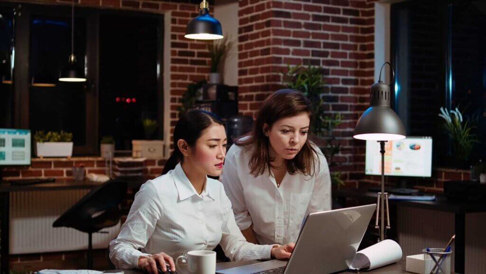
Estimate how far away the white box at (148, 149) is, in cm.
602.7
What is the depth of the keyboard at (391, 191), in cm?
457.4
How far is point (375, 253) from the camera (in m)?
2.141
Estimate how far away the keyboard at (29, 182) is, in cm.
513.7
